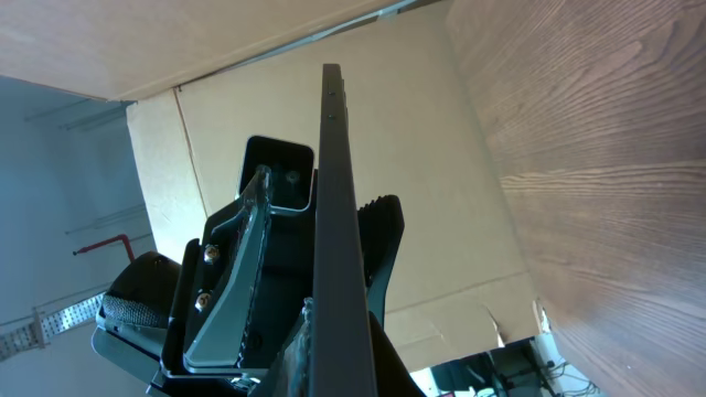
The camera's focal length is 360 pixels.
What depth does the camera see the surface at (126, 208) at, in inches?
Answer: About 102.7 in.
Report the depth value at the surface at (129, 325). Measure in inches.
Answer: That's 8.5 in.
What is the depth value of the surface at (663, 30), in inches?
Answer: Depth: 12.4 in.
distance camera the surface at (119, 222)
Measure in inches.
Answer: Looks like 102.7 in.
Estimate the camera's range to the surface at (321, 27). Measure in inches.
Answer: 29.7 in or so.
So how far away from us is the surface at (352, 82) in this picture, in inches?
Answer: That's 32.2 in.
